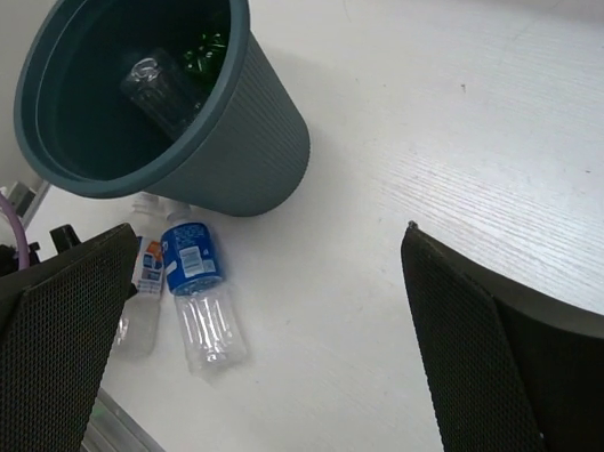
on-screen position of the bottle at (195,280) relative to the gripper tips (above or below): below
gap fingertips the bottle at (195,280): 37.6 cm
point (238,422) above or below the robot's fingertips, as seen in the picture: below
